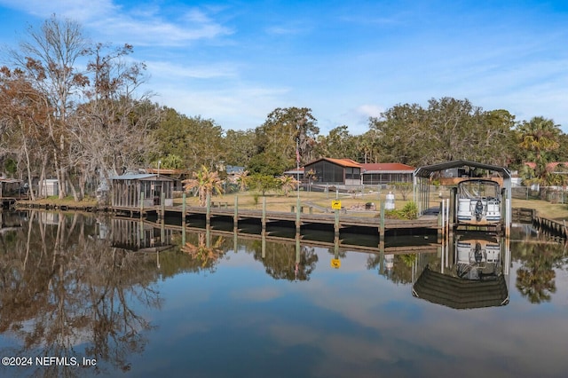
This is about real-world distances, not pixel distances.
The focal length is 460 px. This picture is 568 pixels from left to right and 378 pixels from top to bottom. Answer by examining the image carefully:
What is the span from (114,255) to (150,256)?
174 cm

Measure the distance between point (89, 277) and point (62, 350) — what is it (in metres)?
7.15

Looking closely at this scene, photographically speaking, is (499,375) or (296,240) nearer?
(499,375)

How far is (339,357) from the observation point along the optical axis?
405 inches

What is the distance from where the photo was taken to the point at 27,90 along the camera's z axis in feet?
154

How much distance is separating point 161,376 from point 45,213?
132 feet

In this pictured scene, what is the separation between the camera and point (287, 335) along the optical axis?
38.2ft

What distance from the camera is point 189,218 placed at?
3750 centimetres

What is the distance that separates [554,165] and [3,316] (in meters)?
67.5

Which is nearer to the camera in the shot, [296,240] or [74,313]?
[74,313]

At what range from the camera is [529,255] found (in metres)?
21.7

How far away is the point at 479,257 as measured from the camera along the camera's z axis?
21.0 meters

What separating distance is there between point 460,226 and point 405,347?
2219 centimetres

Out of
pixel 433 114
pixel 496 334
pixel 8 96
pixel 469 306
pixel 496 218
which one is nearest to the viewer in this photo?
pixel 496 334

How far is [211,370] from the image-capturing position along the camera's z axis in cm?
966

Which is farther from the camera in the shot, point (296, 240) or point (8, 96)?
point (8, 96)

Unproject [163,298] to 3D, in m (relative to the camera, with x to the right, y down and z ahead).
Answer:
(-3.94, 3.59, 15.07)

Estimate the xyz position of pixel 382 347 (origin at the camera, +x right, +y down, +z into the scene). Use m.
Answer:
(2.33, 3.73, 10.83)

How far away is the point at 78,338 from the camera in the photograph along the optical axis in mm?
11531

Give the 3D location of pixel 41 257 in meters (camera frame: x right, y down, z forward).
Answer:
(-11.40, 3.23, 21.61)

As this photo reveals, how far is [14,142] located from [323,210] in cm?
5147

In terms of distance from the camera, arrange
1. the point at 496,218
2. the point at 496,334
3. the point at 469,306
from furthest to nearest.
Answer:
the point at 496,218 > the point at 469,306 > the point at 496,334

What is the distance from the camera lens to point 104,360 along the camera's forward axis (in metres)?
10.3
